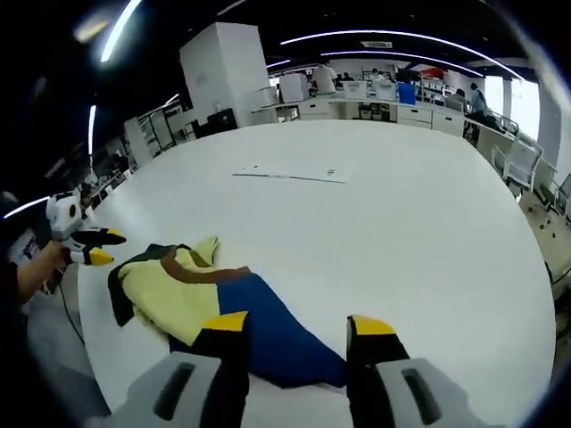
Which of the two, the spot at <176, 186> or the spot at <136, 221>, is further from the camera? Use a full sentence. Of the spot at <176, 186> and the spot at <136, 221>, the one with the larger depth is the spot at <176, 186>.
how far away is the spot at <412, 253> from the camera in this shot
Use centimetres. Use a full sentence. The spot at <412, 253> sits 19.3 cm from the camera.
Does the spot at <362, 306> appear closer to the camera than the spot at <202, 197> in this picture? Return a boolean. true
Could you estimate how far the spot at <373, 313> is from the camera in centimetres? Use a full sentence. The spot at <373, 313> is at a depth of 15.4 cm.
distance from camera to the spot at <419, 197> in centimetres? Use a full sentence. Relative to the camera, the spot at <419, 197> sits at a depth of 26.7 cm.
